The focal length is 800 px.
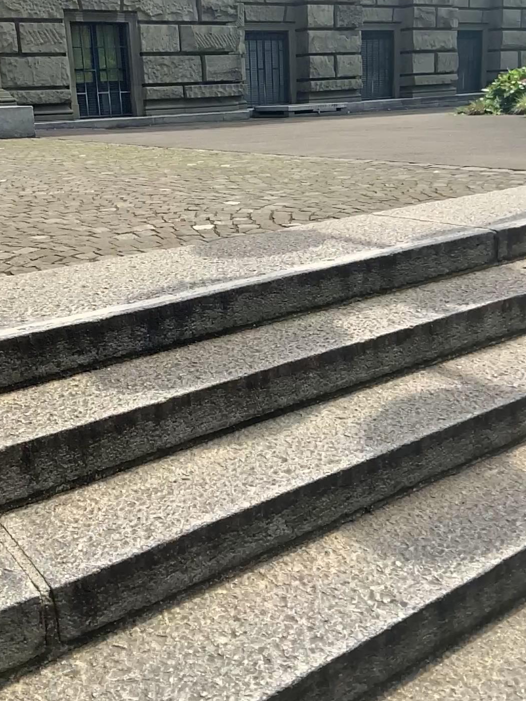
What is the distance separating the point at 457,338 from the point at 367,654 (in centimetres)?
124

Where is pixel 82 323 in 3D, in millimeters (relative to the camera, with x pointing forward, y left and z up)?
(2146, 488, 71)

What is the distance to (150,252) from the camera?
2.95m

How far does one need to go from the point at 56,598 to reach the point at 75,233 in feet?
7.06

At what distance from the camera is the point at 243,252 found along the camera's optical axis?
2862 millimetres

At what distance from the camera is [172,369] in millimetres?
2164

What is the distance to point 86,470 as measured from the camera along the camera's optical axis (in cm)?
185

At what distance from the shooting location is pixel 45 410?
1.93m

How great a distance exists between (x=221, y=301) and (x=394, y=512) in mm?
811

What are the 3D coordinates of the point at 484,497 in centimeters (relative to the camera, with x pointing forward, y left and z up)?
(206, -56, -37)

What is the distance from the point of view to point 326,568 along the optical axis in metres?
1.81

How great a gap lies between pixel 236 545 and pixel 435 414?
0.76m

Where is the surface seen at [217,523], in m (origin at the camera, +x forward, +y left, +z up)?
(1.72, 0.10, -0.37)

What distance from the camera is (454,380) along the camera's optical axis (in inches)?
94.9

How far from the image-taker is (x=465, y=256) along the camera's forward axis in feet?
9.92

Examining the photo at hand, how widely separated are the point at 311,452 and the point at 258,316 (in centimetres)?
58

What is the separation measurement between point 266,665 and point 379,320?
1.25 m

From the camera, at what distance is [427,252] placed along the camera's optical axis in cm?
297
